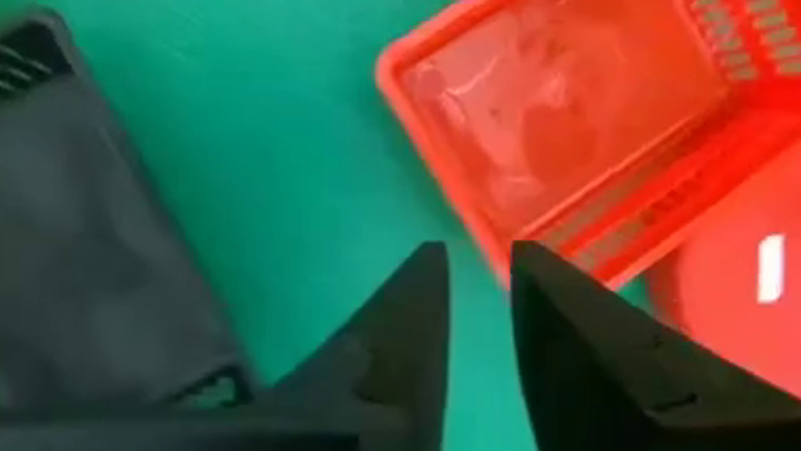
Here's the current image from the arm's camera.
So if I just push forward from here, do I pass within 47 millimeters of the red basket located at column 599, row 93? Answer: no
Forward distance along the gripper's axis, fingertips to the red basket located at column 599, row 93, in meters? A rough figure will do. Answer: ~0.17 meters
